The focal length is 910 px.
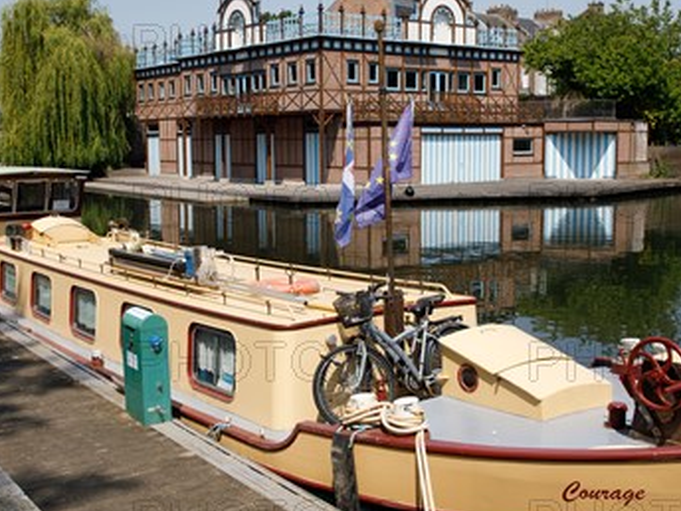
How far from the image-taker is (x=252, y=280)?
13232mm

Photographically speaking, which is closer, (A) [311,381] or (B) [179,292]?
(A) [311,381]

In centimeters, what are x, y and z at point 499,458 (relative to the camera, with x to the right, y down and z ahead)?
(146, 186, 843)

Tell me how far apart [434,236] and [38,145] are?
32.3 meters

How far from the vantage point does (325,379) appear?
10.2 m

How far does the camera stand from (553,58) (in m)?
57.5

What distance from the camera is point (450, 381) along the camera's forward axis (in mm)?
10558

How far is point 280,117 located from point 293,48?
444cm

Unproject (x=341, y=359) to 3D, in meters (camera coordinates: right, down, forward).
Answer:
(0.01, 1.16, 10.20)

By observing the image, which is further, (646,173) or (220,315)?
(646,173)

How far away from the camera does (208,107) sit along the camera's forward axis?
55331 millimetres

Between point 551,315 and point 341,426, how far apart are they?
541 inches

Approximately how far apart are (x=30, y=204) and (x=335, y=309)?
34.7 ft

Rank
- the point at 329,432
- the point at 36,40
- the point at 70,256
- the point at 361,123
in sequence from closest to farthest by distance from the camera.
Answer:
the point at 329,432 < the point at 70,256 < the point at 361,123 < the point at 36,40

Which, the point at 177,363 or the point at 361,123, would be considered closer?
the point at 177,363

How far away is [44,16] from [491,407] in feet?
183

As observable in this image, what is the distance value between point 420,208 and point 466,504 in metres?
36.0

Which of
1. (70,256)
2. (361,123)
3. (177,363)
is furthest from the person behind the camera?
(361,123)

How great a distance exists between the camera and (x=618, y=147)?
5530cm

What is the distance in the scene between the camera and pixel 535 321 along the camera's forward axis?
21555 mm

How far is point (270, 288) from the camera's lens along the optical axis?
11.9 m

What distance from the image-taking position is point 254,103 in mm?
51316

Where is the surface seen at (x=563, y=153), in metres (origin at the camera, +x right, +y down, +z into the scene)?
(13.44, -6.16, 55.47)
